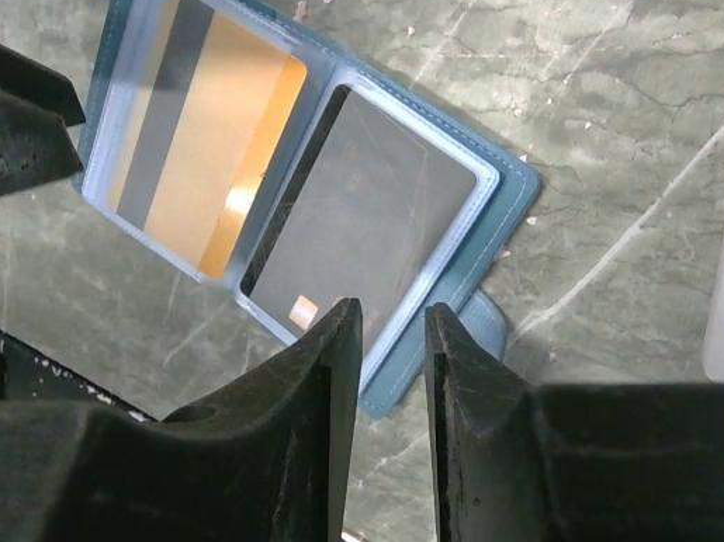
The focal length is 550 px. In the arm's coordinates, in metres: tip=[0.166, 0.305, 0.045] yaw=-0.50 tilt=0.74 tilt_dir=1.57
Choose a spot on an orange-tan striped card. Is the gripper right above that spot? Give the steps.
Orange-tan striped card: at (217, 94)
Spot straight below the gripper: (443, 277)
Gap right in the image ≈ -0.075 m
Gap up in the image ≈ 0.057 m
Image right, in the arm's axes = (cos(yaw), sin(yaw)) = (cos(-0.50), sin(-0.50)) = (0.878, -0.479)
Image up, in the arm's axes = (-sin(yaw), cos(yaw)) = (0.479, 0.878)
Move = gap right · image right + gap up · image up = -0.075 · (0.878, -0.479) + 0.057 · (0.479, 0.878) = (-0.039, 0.086) m
Target = tip + move = (0.166, 0.305) + (-0.039, 0.086) = (0.127, 0.391) m
Length of the move = √((-0.039)² + 0.086²) = 0.094 m
Lined up (within 0.02 m)? 0.094 ≥ 0.02, so no
